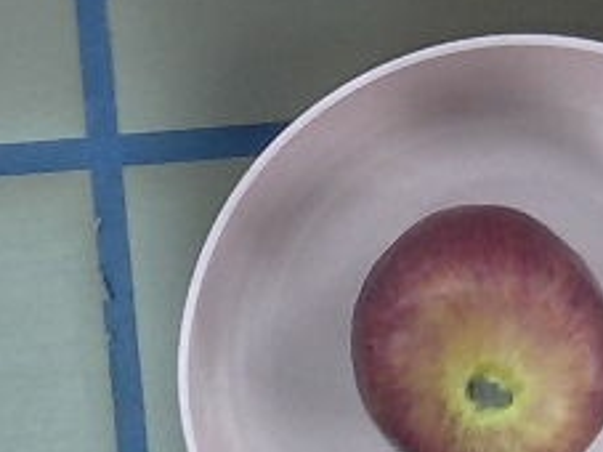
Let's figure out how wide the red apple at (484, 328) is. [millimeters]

roughly 75 millimeters

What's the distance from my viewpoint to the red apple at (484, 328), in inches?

Looks like 12.6 inches.

